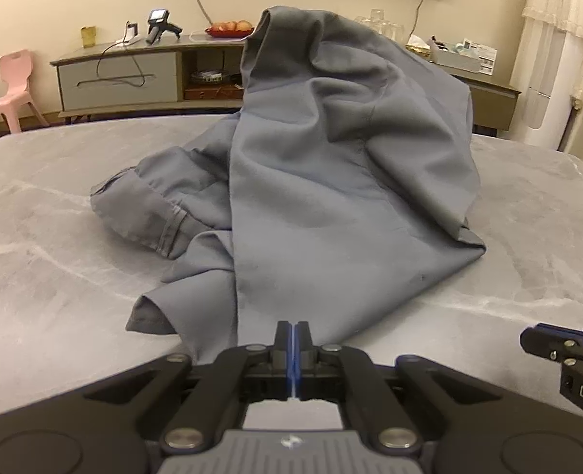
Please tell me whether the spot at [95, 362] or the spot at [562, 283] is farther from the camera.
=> The spot at [562, 283] is farther.
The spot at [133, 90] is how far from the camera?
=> Maybe 1.34 metres.
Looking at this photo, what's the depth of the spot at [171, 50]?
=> Roughly 1.26 metres from the viewpoint.
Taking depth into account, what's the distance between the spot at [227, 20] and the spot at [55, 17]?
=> Close to 0.93 metres.
